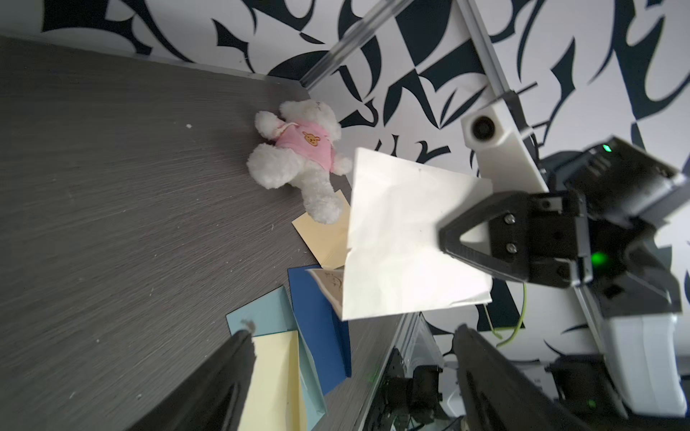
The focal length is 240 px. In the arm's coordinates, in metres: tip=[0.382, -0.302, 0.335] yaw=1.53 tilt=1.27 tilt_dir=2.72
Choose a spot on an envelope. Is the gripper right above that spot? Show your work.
Envelope: at (403, 239)
Going straight down, the gripper lands at: (128, 376)
Gap right in the picture ~ 0.045 m
Gap up in the picture ~ 0.060 m
Picture right, in the arm's axes = (cos(yaw), sin(yaw)) = (cos(1.53), sin(1.53)) = (0.041, 0.999)
Picture up, in the arm's axes = (-sin(yaw), cos(yaw)) = (-0.999, 0.041)
Move = gap right * picture right + gap up * picture up = 0.045 * (0.041, 0.999) + 0.060 * (-0.999, 0.041) = (-0.058, 0.047) m
Target = tip + move = (0.382, -0.302) + (-0.058, 0.047) = (0.324, -0.255) m
Length of the move = sqrt((-0.058)**2 + 0.047**2) = 0.075 m
Lined up (within 0.02 m)? 0.075 >= 0.02, so no
